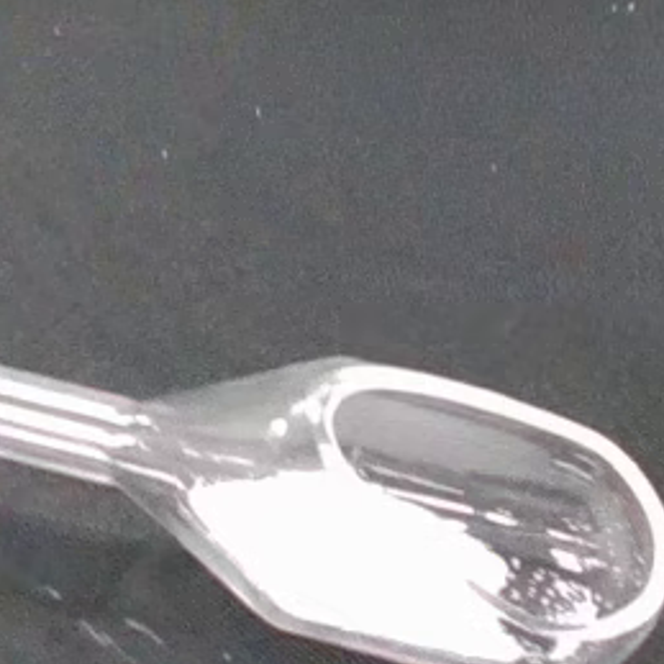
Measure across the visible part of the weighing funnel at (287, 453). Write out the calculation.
True span ≈ 3.2 cm
Edges: (245, 605), (313, 363)
Span in the image = √((313 − 245)² + (605 − 363)²) = 251 px
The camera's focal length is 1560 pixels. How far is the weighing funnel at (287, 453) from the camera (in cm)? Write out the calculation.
Distance = focal length × true span ÷ span in the image = 1560 × 3.2 ÷ 251 = 19.9 cm
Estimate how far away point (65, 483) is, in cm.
21.8
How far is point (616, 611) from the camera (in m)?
0.195
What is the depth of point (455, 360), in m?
0.239
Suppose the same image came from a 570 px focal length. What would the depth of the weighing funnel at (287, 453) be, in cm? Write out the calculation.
Distance = focal length × true span ÷ span in the image = 570 × 3.2 ÷ 251 = 7.3 cm
